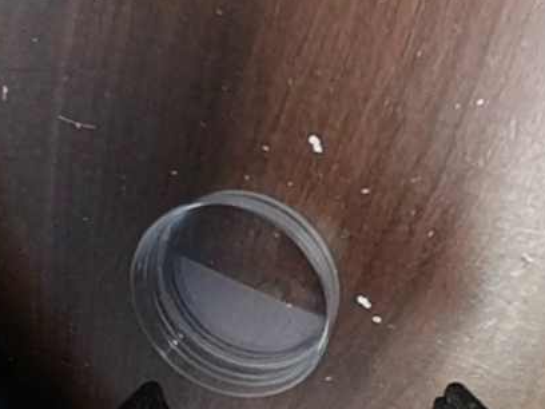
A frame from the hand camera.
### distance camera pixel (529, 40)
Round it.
4 in from the camera.

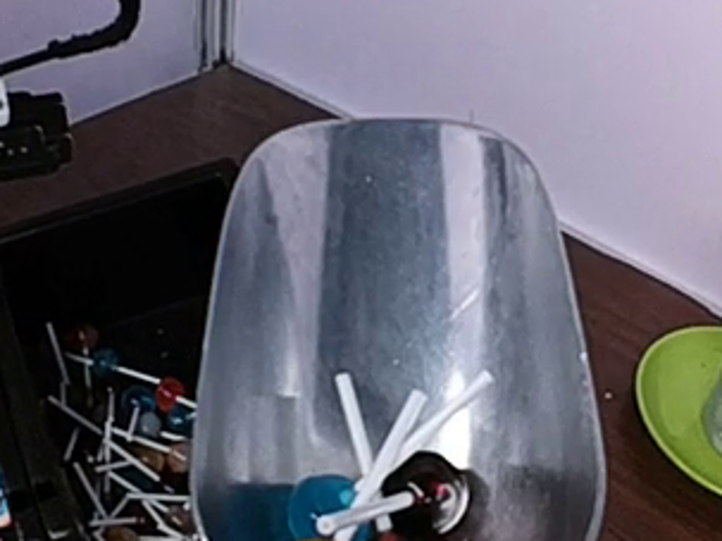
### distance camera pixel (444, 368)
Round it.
6 in from the camera.

